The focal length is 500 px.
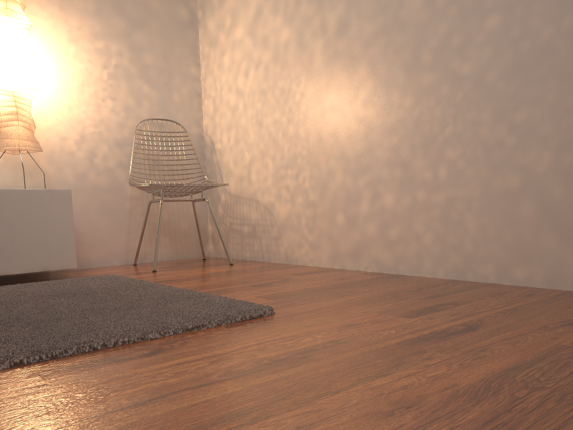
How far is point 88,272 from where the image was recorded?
275 cm

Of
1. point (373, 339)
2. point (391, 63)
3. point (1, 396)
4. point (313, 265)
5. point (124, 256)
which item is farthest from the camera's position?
point (124, 256)

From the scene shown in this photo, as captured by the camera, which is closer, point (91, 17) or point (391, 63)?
point (391, 63)

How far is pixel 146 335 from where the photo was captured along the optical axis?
1.20m

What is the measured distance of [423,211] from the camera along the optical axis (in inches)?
83.9

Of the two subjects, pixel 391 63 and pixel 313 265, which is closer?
pixel 391 63

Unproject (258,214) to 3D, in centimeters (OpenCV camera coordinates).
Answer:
(-17, 0, 303)

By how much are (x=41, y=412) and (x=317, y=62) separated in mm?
2199

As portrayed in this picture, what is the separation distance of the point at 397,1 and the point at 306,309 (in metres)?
1.44

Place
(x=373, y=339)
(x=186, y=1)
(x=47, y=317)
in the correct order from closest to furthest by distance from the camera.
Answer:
1. (x=373, y=339)
2. (x=47, y=317)
3. (x=186, y=1)

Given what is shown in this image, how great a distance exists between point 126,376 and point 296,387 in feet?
1.08

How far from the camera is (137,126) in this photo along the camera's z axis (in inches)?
122

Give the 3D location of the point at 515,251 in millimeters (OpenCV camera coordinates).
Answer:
(835, 132, 1832)

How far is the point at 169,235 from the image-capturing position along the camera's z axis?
3.29 meters

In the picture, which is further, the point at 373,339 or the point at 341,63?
the point at 341,63

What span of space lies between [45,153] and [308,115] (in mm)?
1474

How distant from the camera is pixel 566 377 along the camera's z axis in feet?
2.78

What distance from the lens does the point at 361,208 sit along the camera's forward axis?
7.87ft

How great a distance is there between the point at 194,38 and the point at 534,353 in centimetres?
305

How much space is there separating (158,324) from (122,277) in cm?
110

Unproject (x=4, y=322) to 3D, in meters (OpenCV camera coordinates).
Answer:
(-0.78, 0.30, 1.36)

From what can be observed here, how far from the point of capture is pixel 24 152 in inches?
103

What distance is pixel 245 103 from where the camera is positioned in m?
3.09
